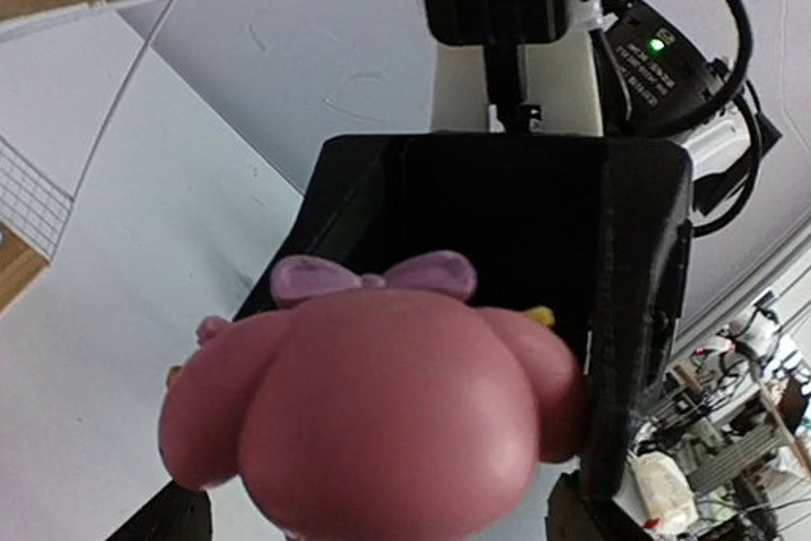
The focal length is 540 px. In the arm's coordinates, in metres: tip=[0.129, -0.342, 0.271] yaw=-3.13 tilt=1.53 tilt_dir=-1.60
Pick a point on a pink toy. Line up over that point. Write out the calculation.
Pink toy: at (384, 415)
Spot straight below the gripper: (379, 505)
Gap right in the image ≈ -0.030 m
Gap up in the image ≈ -0.019 m (measured in the arm's xy plane; from this camera angle, the point appears above the landing spot)
Image right, in the arm's axes = (cos(yaw), sin(yaw)) = (cos(-3.13), sin(-3.13)) = (-1.000, -0.012)
Image up, in the arm's axes = (-sin(yaw), cos(yaw)) = (0.012, -1.000)
Move = gap right × image right + gap up × image up = -0.030 × (-1.000, -0.012) + (-0.019) × (0.012, -1.000) = (0.030, 0.019) m
Goal = tip + move = (0.129, -0.342) + (0.030, 0.019) = (0.159, -0.323) m
Length of the move = √(0.030² + 0.019²) = 0.036 m
Lined up before moving (within 0.02 m)? 0.036 ≥ 0.02, so no
